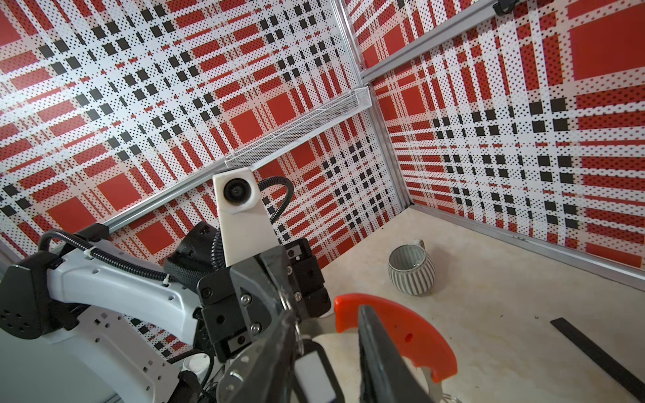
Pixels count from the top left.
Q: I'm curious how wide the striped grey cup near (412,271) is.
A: ~9 centimetres
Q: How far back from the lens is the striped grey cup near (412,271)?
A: ~48 centimetres
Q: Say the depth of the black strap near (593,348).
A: ~32 centimetres
